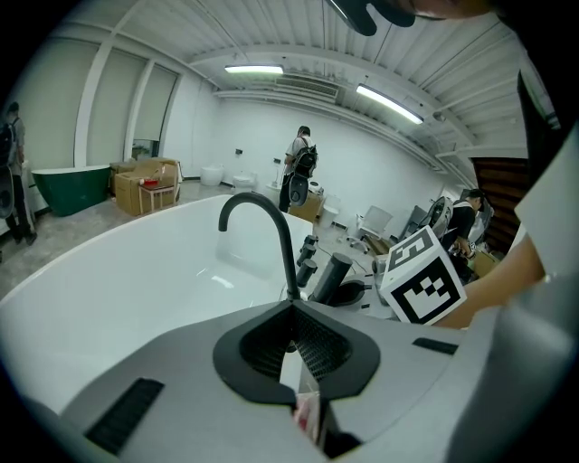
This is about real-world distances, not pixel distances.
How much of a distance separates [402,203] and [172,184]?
186.58 inches

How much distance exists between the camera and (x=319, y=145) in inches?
114.89

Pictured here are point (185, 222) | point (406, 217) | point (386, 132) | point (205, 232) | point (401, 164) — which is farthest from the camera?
point (406, 217)

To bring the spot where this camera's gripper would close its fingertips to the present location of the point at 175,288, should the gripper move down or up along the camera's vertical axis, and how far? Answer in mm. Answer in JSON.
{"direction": "down", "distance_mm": 266}

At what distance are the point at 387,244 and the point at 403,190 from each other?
1514 mm

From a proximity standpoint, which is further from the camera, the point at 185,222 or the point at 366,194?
the point at 366,194

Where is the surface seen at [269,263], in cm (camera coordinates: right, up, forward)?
(-15.4, -24.4, 101.8)

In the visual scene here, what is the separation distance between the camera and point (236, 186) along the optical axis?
2998mm

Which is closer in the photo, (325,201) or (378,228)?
(378,228)

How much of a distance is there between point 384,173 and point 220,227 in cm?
381.9

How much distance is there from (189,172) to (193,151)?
0.586m

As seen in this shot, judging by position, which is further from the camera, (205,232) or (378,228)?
(378,228)

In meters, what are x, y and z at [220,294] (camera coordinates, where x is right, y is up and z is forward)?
(-0.431, -0.392, 0.756)

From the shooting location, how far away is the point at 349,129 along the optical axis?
8.640 feet

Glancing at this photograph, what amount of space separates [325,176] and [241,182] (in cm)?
202.2

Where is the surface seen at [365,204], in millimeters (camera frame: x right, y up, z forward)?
(1946, 695, 3218)

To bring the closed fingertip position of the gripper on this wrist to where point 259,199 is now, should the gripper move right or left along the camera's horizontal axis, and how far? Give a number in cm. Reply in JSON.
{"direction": "left", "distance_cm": 7.1}

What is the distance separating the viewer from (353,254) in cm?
232.0

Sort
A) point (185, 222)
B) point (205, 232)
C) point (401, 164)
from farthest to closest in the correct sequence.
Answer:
point (401, 164) → point (205, 232) → point (185, 222)

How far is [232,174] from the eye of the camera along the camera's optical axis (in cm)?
360.7

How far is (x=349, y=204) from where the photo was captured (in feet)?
10.851

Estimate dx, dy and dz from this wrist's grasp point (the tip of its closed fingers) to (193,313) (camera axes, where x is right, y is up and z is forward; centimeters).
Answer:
(-53.0, -39.1, 47.5)

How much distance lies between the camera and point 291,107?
2628 mm

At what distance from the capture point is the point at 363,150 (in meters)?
2.750

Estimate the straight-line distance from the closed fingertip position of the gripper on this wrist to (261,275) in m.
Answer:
0.947

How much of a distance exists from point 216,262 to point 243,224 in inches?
14.12

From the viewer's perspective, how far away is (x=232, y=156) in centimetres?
340.6
